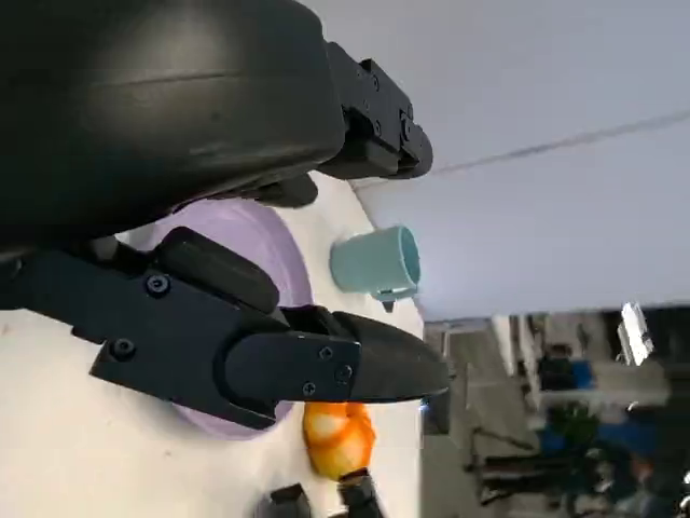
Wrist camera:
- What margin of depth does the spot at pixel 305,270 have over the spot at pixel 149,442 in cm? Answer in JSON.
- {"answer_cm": 16.0}
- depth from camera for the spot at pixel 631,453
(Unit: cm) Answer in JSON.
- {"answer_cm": 341.1}
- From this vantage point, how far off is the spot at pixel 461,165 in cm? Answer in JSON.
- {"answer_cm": 58.4}
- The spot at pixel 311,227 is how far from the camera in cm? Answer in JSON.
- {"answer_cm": 52.1}
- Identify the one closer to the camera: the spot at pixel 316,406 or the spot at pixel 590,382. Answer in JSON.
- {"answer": "spot at pixel 316,406"}
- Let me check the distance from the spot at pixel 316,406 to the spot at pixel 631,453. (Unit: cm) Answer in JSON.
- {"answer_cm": 403.9}
